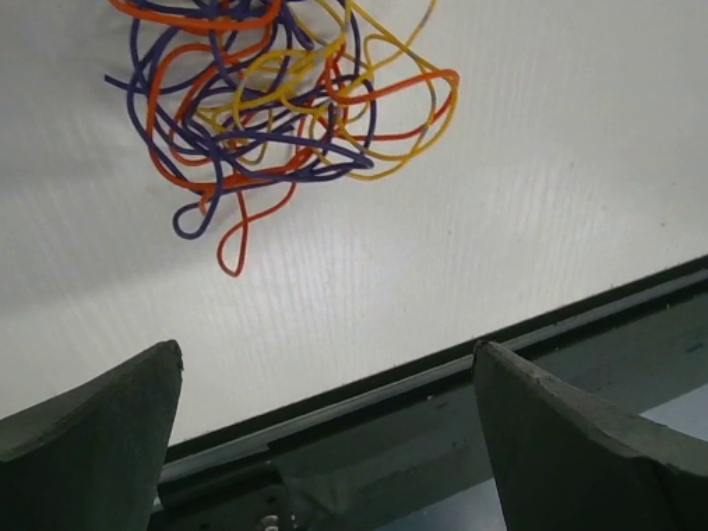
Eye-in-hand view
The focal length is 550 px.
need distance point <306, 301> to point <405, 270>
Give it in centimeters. 5 centimeters
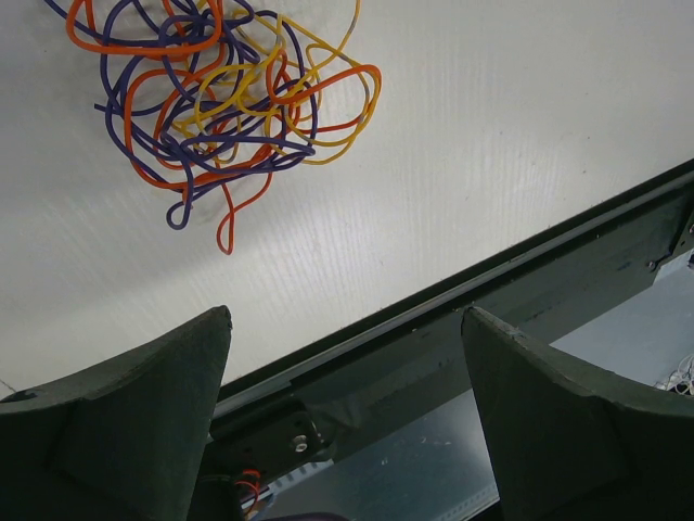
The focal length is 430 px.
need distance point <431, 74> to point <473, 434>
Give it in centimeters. 42 centimeters
